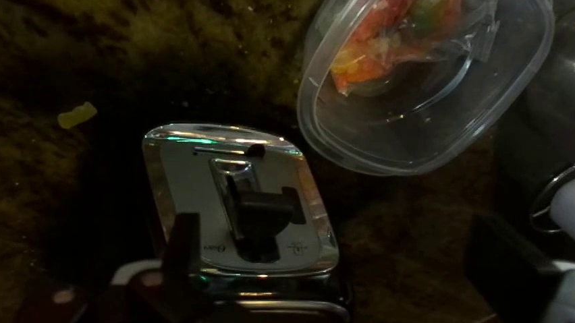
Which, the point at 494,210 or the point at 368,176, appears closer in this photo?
the point at 368,176

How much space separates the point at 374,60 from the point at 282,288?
0.200 meters

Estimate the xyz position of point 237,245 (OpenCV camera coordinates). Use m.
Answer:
(-0.030, 0.051, 0.297)

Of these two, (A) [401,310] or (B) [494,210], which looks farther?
(A) [401,310]

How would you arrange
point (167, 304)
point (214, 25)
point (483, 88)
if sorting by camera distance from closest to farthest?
point (167, 304), point (214, 25), point (483, 88)

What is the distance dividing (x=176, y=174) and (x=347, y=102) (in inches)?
6.39

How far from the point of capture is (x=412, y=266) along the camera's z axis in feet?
2.093

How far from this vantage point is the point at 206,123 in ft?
1.209

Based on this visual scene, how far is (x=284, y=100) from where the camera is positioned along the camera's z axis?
420mm

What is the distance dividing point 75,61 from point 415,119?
27.0cm

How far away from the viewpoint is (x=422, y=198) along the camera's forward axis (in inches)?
22.09

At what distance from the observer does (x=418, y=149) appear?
0.409 meters

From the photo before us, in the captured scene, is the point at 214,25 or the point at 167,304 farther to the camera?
the point at 214,25

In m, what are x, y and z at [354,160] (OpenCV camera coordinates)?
(0.049, 0.000, 0.377)

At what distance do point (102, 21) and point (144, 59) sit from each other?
0.039 metres

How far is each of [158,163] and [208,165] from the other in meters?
0.036

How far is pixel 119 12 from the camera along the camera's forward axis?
0.335 metres

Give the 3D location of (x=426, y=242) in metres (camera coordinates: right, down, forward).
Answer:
(0.165, 0.098, 0.613)

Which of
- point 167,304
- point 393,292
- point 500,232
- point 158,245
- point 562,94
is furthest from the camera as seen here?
point 393,292

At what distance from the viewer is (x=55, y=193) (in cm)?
40.5

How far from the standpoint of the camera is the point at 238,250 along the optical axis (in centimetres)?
29.5

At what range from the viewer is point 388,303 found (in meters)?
0.678

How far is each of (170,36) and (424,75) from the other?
208 millimetres
